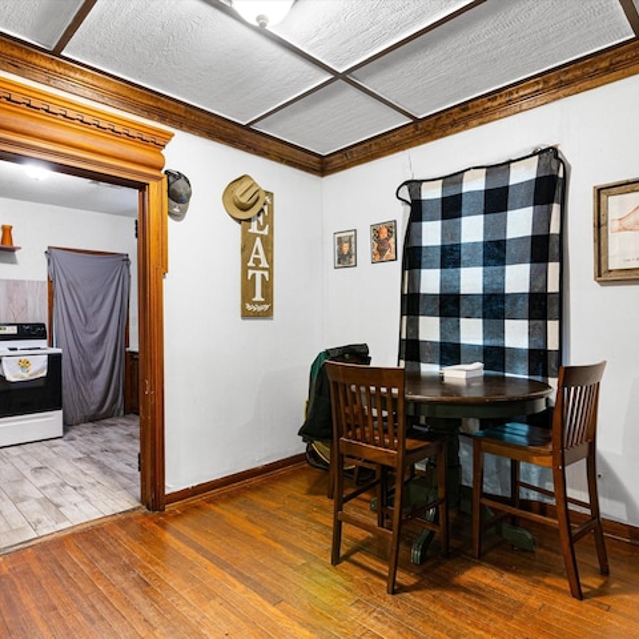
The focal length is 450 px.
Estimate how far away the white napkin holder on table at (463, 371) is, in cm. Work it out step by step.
Opposite edges: (442, 374), (483, 369)
Physical size: about 23.5 cm
Size in the image = sqrt((483 - 442)^2 + (374 - 369)^2) = 41 px
Distance from the camera = focal length * physical size / size in the image = 450 * 23.5 / 41 = 257.9 cm
